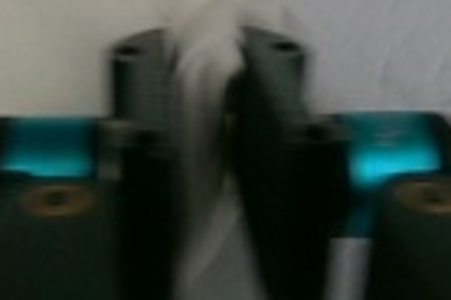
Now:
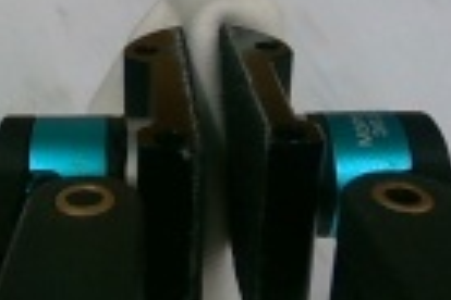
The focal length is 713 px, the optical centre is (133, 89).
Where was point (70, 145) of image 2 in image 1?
on the gripper
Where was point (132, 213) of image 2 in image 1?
on the gripper
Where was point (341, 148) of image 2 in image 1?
on the gripper
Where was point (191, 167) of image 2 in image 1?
on the gripper
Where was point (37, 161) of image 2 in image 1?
on the gripper
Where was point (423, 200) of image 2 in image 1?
on the gripper
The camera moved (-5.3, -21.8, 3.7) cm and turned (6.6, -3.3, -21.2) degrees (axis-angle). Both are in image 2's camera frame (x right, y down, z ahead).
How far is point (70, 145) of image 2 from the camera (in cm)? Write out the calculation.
Same point in image 1: it moves with the camera, so can't triangulate
Depth by eye ≈ 8.6 cm
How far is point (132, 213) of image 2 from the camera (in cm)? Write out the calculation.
Same point in image 1: it moves with the camera, so can't triangulate
Depth by eye ≈ 7.1 cm
